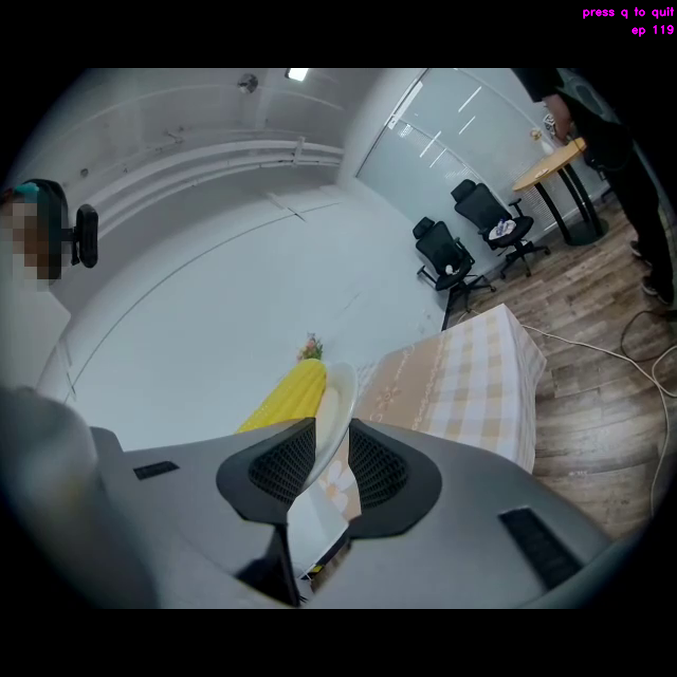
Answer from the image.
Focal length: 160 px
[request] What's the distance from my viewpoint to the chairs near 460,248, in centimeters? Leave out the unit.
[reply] 148.9
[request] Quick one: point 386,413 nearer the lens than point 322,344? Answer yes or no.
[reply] yes
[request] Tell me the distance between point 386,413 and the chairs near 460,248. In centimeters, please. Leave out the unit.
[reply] 217.0
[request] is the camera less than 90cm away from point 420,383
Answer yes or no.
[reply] yes
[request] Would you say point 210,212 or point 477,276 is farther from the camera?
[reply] point 477,276
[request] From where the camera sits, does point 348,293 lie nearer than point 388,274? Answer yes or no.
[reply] yes
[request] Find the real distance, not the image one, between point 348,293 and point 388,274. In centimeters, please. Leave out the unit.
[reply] 63.4
